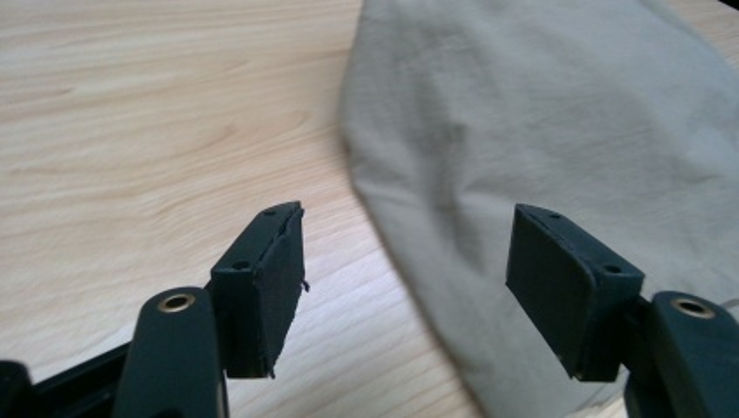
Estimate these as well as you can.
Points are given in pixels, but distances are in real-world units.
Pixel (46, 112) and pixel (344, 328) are 19.4cm apart.
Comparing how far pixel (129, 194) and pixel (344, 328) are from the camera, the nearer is pixel (344, 328).
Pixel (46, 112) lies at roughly 19.7cm from the camera.
